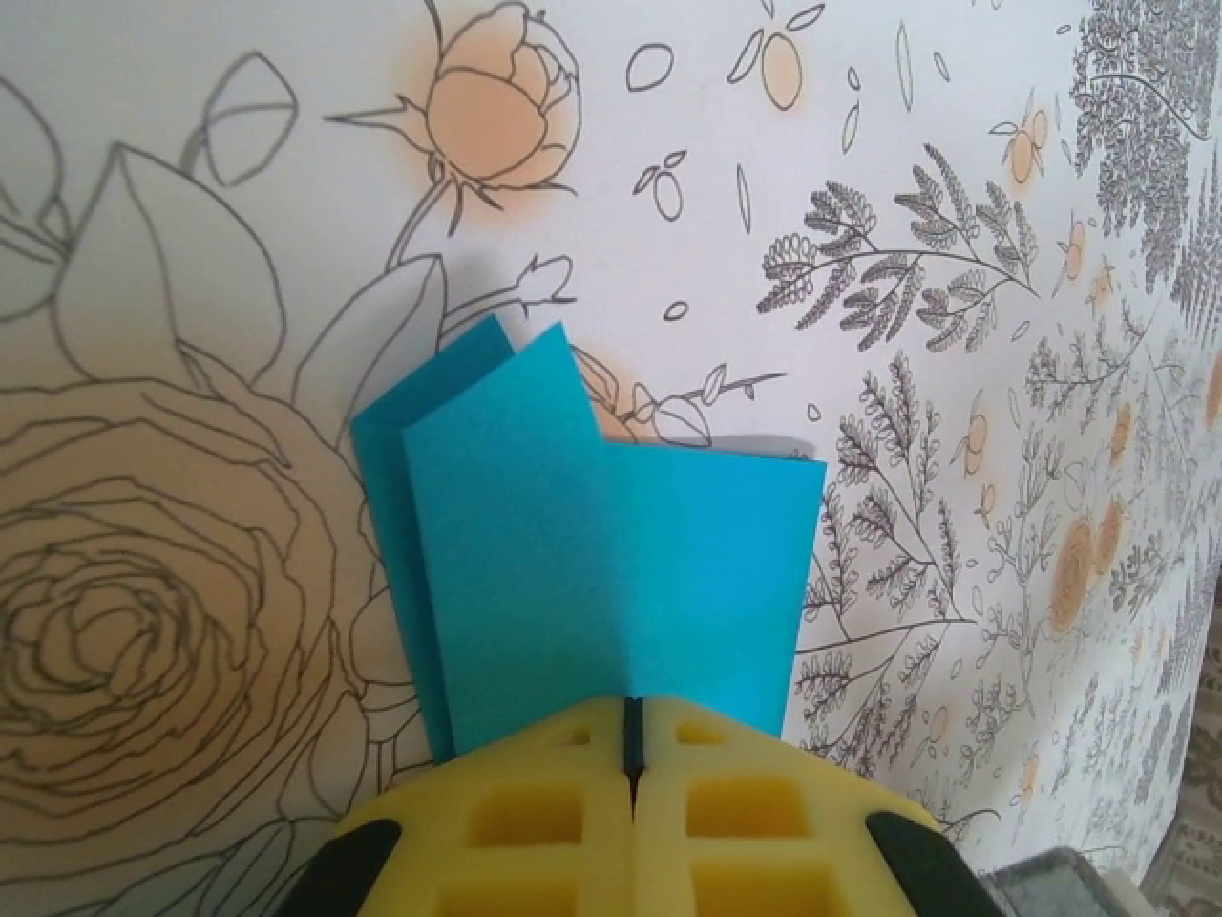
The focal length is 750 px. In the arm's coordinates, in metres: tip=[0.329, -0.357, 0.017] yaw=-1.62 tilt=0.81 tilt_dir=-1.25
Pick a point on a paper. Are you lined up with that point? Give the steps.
Paper: pixel (592, 535)
Going straight down, the gripper lands at: (614, 722)
Error right in the image ≈ -0.005 m
Error up in the image ≈ 0.027 m
Image right, in the arm's axes = (cos(yaw), sin(yaw)) = (cos(-1.62), sin(-1.62)) = (-0.049, -0.999)
Image up, in the arm's axes = (-sin(yaw), cos(yaw)) = (0.999, -0.049)
Move = error right * image right + error up * image up = -0.005 * (-0.049, -0.999) + 0.027 * (0.999, -0.049) = (0.027, 0.004) m
New position = tip + move = (0.329, -0.357) + (0.027, 0.004) = (0.356, -0.353) m
Length of the move = sqrt(0.027^2 + 0.004^2) = 0.027 m
Lined up (within 0.02 m)? 0.027 >= 0.02, so no
